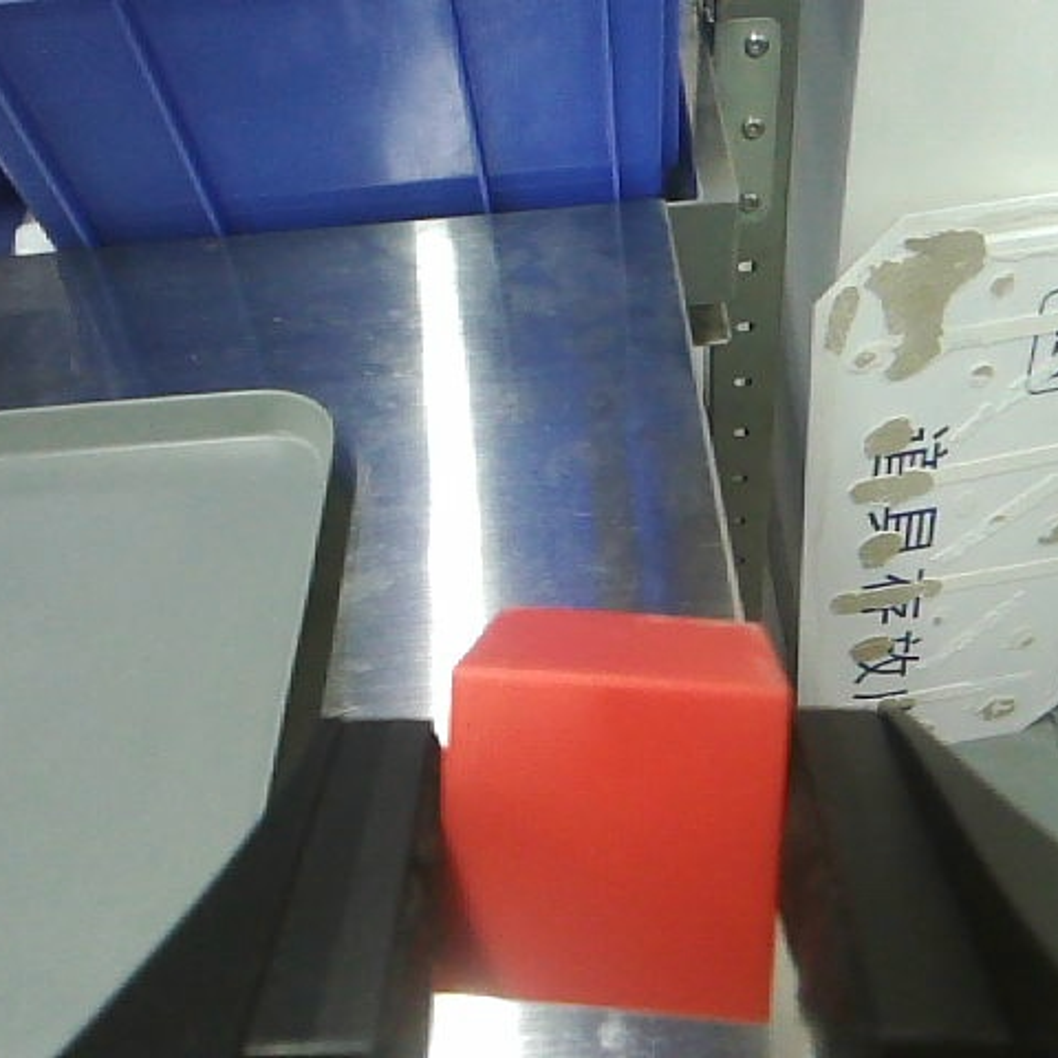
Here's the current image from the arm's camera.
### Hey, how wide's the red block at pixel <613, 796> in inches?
1.2 in

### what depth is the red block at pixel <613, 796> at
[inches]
4.0 in

